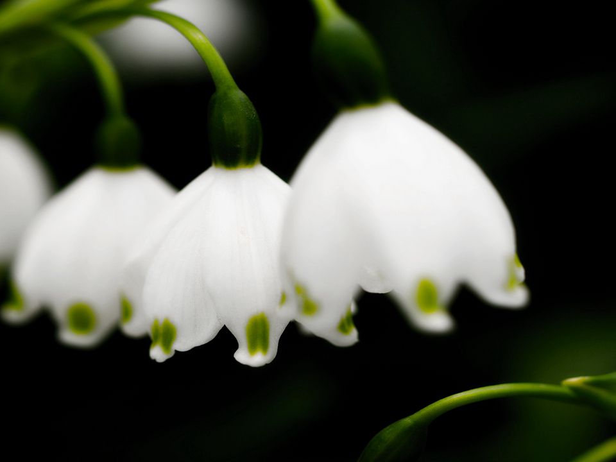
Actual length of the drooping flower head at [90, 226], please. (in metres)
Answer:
0.026 metres
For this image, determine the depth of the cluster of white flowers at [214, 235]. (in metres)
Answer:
0.104 metres
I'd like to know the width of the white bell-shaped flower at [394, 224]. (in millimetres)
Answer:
17 millimetres
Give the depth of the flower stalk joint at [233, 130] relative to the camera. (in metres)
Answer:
0.107 metres
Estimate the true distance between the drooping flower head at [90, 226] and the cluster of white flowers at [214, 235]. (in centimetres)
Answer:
2.2 centimetres
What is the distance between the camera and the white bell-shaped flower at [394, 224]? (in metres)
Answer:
0.093 metres
